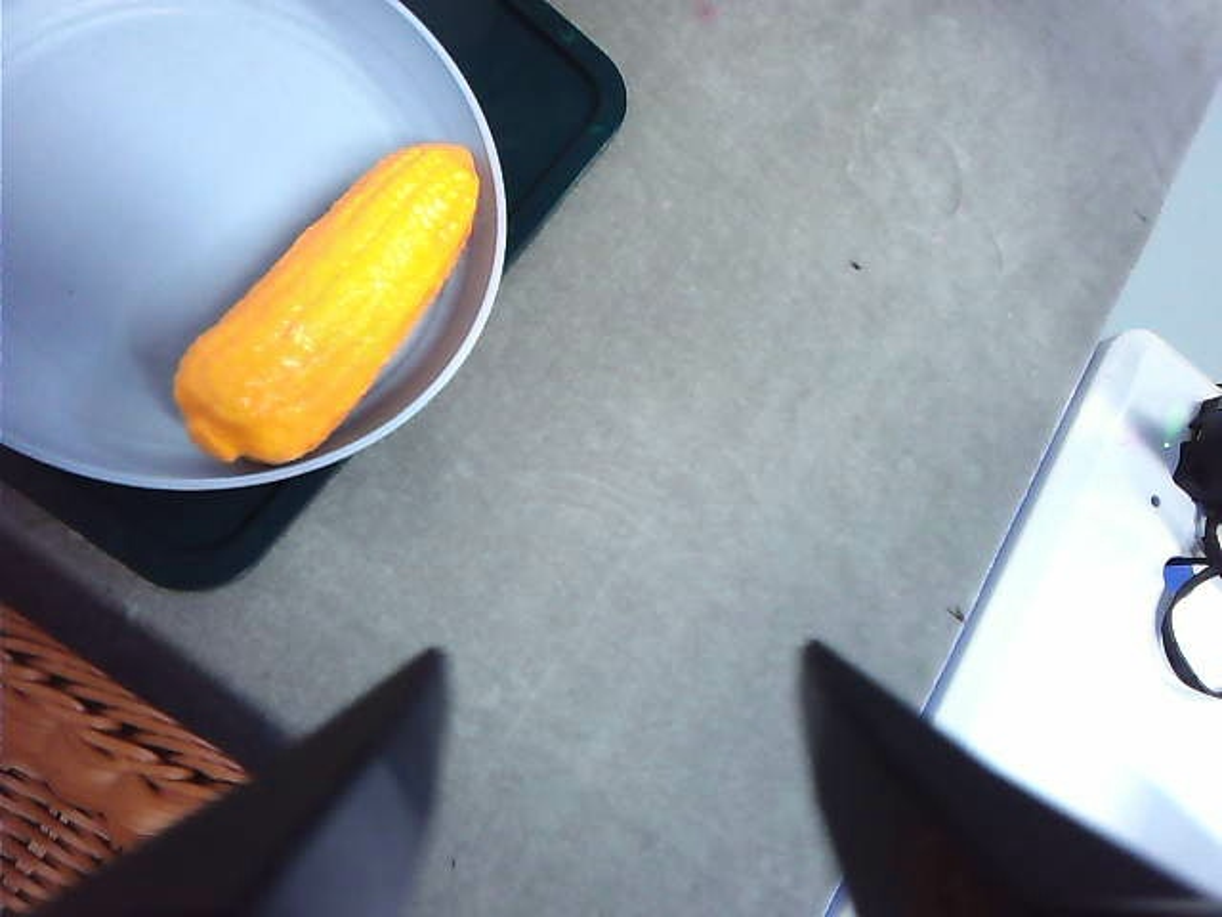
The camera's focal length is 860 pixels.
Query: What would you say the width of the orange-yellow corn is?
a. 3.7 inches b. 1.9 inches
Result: b. 1.9 inches
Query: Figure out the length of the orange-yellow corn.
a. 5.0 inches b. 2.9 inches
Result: a. 5.0 inches
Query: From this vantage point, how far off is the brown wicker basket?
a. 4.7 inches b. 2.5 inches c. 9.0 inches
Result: c. 9.0 inches
